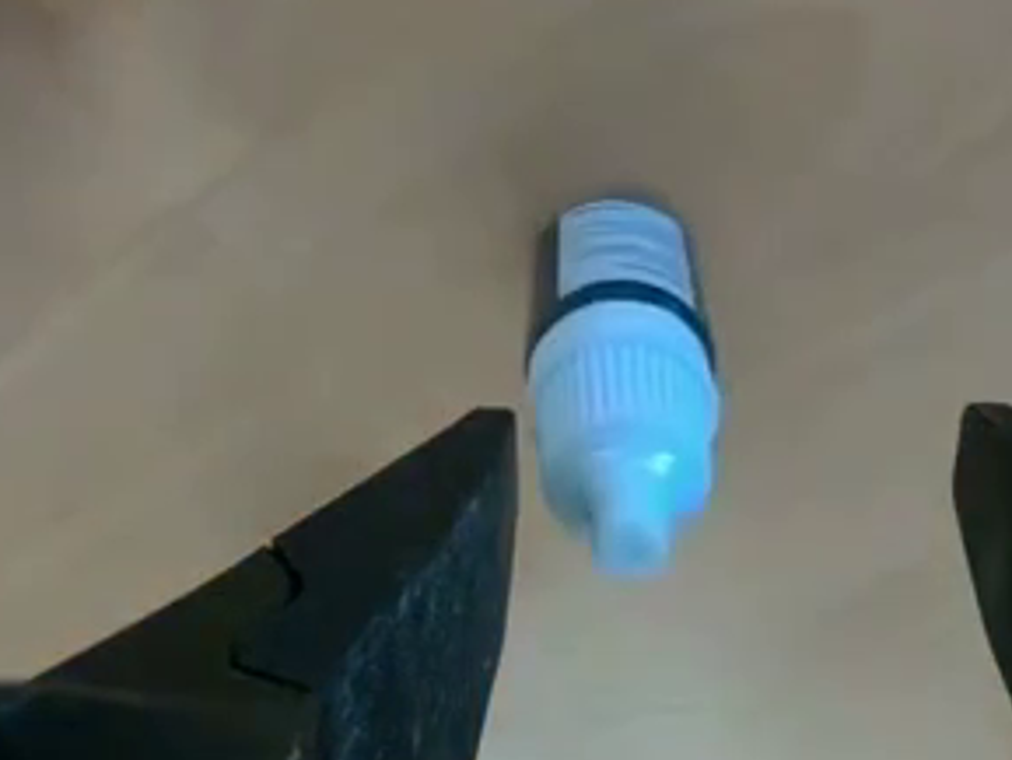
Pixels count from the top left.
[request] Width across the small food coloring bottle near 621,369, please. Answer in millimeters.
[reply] About 17 millimeters.
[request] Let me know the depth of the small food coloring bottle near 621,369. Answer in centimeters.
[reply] About 9.7 centimeters.
